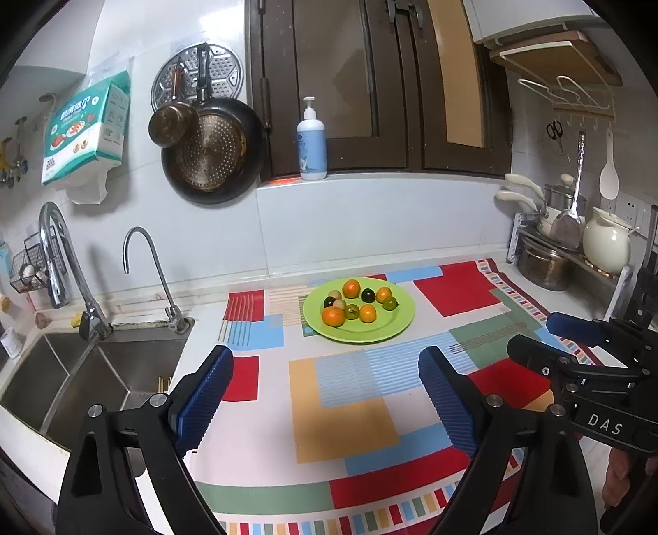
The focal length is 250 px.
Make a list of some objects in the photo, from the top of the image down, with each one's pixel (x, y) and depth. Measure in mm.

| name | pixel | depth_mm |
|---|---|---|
| black frying pan | [218, 161] | 406 |
| orange fruit | [351, 289] | 519 |
| orange fruit | [384, 292] | 504 |
| orange fruit | [367, 312] | 452 |
| orange fruit | [332, 316] | 441 |
| chrome faucet | [178, 324] | 487 |
| green plate | [387, 325] | 442 |
| patterned tablecloth | [310, 433] | 275 |

